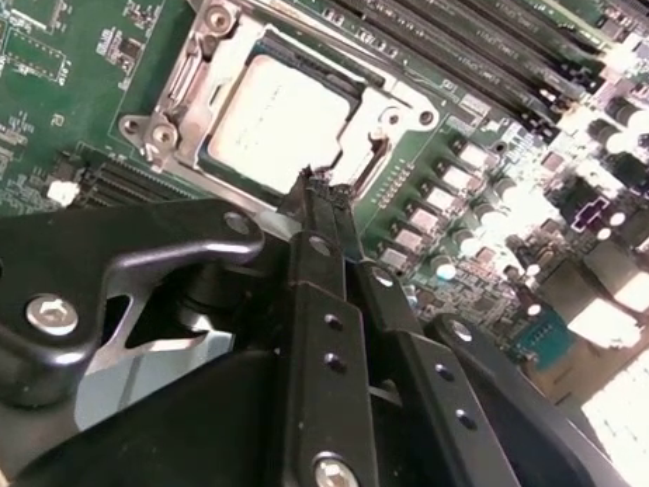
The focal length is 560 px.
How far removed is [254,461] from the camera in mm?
69

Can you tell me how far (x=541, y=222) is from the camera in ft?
0.776

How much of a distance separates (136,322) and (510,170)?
0.550 feet

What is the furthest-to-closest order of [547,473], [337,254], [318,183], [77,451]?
[318,183], [337,254], [547,473], [77,451]

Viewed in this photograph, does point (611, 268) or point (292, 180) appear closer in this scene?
point (292, 180)

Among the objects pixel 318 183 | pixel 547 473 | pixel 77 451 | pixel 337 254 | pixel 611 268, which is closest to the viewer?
pixel 77 451

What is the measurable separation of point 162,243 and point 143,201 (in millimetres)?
132

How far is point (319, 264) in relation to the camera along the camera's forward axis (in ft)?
0.376

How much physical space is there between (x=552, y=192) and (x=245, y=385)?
18.5 centimetres

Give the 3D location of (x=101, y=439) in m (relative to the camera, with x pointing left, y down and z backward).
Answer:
(0.026, 0.023, -0.062)

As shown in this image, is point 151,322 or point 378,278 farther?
point 378,278

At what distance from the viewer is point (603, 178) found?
0.227m

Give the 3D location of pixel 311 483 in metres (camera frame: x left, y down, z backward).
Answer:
(0.002, 0.027, -0.062)

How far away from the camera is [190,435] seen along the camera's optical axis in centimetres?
6.8

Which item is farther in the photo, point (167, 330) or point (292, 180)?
point (292, 180)

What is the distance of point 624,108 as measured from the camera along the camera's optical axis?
0.690 ft

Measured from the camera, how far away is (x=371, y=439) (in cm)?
7.3

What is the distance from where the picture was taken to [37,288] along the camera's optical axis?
0.071 m

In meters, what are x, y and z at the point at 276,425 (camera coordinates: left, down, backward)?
(0.006, 0.023, -0.071)

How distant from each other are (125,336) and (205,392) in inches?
1.09

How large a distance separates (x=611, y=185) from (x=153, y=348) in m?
0.197

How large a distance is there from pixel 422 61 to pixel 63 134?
0.134 m

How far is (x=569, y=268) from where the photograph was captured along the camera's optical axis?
0.243m
